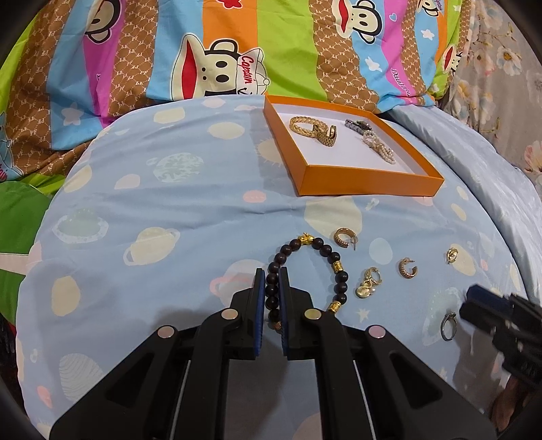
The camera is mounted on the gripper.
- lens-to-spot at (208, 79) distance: 34.2 centimeters
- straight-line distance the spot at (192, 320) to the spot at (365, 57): 70.5 centimeters
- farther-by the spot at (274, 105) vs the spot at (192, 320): 19.2 centimeters
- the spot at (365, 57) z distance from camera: 42.7 centimeters
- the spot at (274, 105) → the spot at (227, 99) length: 9.2 centimeters
